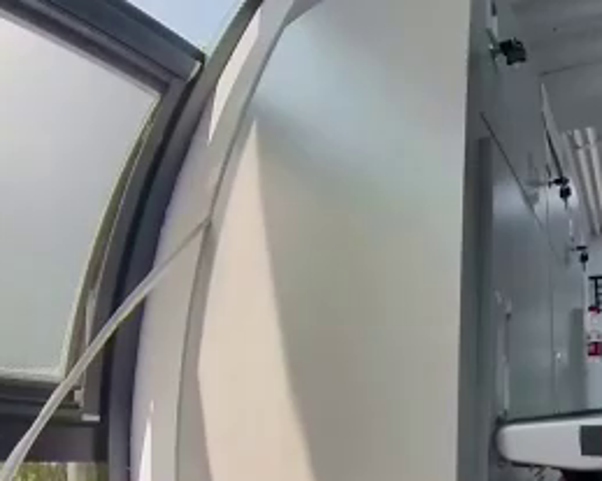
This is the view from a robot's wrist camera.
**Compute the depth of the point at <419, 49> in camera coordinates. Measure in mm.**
385 mm

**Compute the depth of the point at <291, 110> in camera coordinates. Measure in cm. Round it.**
54 cm

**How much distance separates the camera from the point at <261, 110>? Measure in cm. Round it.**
64 cm

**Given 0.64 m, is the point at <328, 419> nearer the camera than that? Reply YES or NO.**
YES

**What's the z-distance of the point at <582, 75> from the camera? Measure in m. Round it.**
1.47 m

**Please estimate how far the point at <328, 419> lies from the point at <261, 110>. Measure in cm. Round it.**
52 cm

